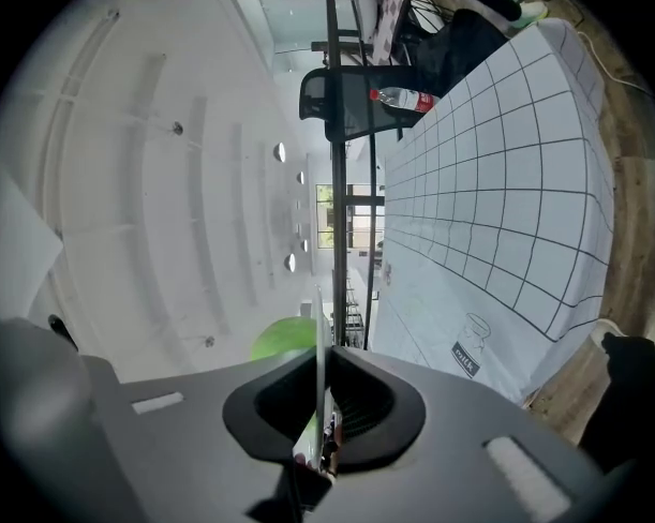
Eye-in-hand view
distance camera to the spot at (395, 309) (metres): 0.656
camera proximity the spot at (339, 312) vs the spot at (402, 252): spot at (402, 252)
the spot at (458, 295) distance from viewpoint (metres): 0.290
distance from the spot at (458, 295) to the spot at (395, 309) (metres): 0.390
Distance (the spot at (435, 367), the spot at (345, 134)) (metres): 0.915
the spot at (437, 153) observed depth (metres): 0.323
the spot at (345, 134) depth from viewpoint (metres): 0.615
